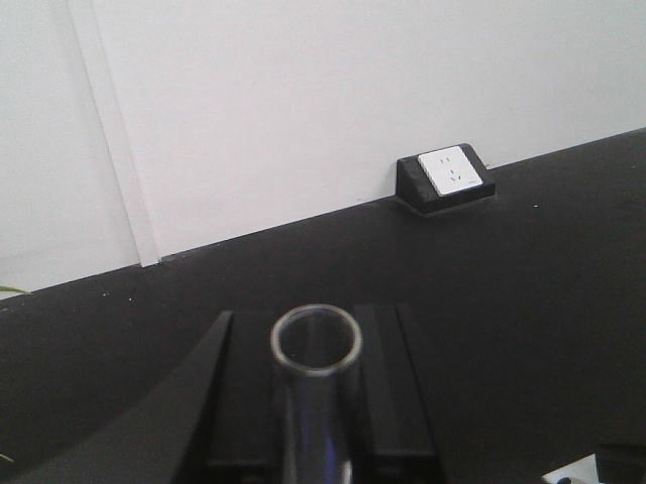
Q1. closer one? pixel 170,364 / pixel 189,408
A1. pixel 189,408

Q2. Any held tube in view?
A2. yes

